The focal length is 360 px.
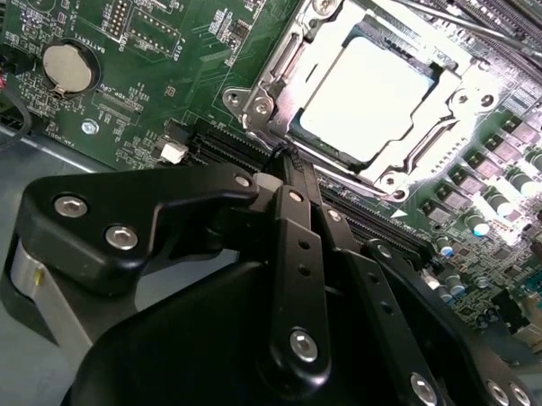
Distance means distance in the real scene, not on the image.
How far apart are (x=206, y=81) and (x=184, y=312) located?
0.368ft

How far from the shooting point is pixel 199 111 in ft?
0.527

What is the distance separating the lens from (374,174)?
169mm

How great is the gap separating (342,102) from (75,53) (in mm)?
112

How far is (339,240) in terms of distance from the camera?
115mm

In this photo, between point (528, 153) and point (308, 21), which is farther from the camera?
point (528, 153)

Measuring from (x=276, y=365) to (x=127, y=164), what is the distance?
0.477 ft

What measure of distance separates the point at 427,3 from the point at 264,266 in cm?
11.7

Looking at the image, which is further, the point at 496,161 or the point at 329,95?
the point at 496,161

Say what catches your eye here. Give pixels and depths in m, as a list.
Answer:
- cpu [367,99]: 0.147 m
- socket [275,91]: 0.149 m

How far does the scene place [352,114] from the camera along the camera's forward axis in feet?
0.495

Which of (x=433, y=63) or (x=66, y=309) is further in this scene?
(x=433, y=63)

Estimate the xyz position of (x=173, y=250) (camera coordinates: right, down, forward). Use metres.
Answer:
(-0.028, 0.014, 0.102)

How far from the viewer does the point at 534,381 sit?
179 mm

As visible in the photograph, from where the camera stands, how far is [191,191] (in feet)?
0.322

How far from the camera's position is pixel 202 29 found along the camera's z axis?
5.57 inches

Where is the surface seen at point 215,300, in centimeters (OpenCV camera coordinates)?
(-1.2, 2.1, 7.5)

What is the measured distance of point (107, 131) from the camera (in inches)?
6.59
